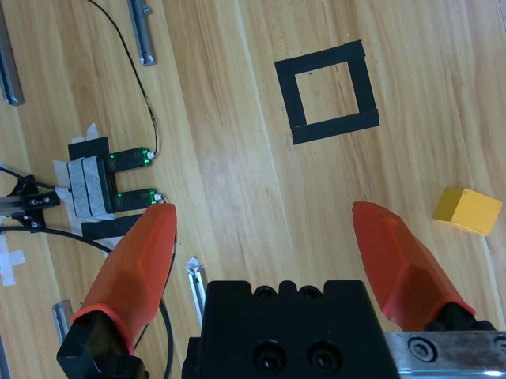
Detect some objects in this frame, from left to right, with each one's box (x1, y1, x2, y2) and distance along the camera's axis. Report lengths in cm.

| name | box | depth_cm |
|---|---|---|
| black metal bracket | [7, 175, 60, 228] | 39.0 |
| metal rail | [52, 300, 72, 344] | 40.3 |
| black tape square | [82, 214, 142, 240] | 39.4 |
| black metal bracket | [127, 0, 156, 66] | 36.9 |
| black metal bracket | [182, 280, 399, 379] | 7.2 |
| metal rail | [186, 257, 206, 327] | 37.9 |
| black tape square | [275, 40, 380, 144] | 35.9 |
| yellow block | [433, 188, 502, 235] | 31.5 |

